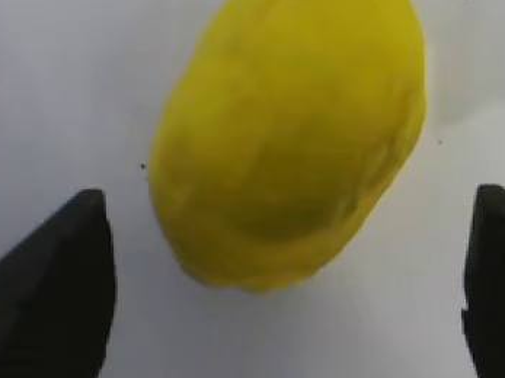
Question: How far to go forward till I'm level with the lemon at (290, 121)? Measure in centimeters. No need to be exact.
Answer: 1 centimetre.

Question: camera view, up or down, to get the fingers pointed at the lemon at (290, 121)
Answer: Up.

